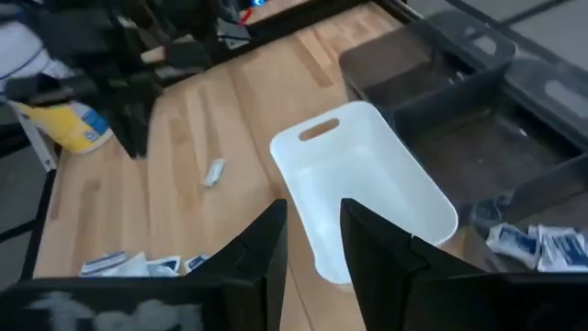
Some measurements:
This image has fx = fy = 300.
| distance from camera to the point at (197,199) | 446 mm |
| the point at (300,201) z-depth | 352 mm |
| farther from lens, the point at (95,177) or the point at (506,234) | the point at (95,177) |
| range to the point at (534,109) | 368 mm |
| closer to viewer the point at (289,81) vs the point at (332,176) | the point at (332,176) |
